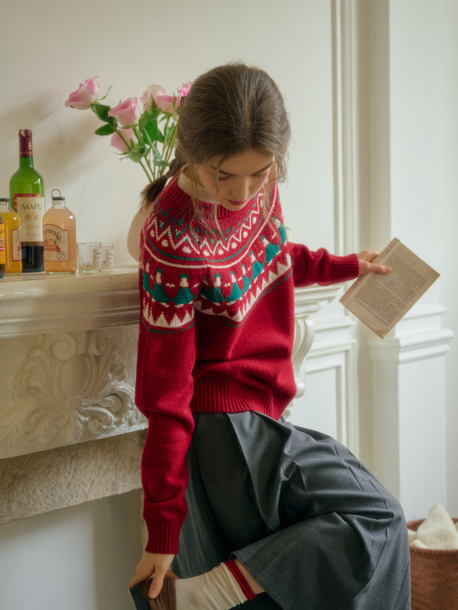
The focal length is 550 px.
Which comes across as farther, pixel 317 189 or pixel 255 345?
pixel 317 189

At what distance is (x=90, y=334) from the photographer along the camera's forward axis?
121cm

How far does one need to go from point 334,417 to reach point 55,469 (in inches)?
45.6

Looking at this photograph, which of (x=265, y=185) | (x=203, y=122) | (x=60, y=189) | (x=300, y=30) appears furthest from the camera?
(x=300, y=30)

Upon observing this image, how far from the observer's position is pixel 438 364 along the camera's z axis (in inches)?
88.7

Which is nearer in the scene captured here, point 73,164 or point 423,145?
point 73,164

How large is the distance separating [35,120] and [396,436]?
5.50 feet

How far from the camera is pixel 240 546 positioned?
3.43ft

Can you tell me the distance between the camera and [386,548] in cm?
96

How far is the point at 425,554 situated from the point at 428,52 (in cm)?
182

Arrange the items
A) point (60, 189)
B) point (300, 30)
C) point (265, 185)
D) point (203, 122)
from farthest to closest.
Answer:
point (300, 30), point (60, 189), point (265, 185), point (203, 122)

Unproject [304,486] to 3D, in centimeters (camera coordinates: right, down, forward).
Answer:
(14, 33, 99)

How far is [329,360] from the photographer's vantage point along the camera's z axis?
6.86 feet

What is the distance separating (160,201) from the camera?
1018 mm

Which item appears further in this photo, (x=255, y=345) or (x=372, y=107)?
(x=372, y=107)

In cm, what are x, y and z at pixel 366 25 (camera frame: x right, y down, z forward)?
(52, -106, 208)

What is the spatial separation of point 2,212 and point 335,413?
4.80 ft

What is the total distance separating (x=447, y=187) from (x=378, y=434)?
43.5 inches

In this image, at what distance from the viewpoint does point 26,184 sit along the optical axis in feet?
3.97

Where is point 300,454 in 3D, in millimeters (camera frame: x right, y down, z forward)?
(133, 282, 1031)

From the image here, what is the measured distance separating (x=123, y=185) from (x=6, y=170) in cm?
31

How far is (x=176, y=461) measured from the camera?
95 cm

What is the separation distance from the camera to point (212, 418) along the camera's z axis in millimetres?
1052
